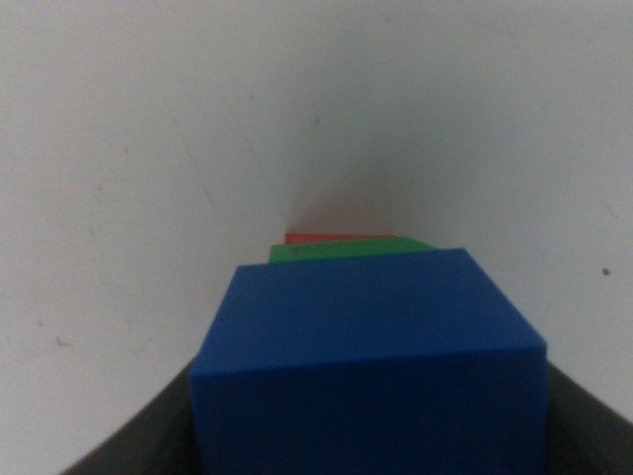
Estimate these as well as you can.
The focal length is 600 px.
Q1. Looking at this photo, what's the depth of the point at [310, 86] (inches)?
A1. 10.3 in

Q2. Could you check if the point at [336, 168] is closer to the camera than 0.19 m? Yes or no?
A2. no

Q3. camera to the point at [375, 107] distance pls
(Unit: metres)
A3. 0.264 m

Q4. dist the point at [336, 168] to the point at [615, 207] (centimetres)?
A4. 13.1 cm

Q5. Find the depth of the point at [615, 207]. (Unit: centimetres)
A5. 27.2 cm

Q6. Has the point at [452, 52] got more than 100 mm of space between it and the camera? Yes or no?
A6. yes

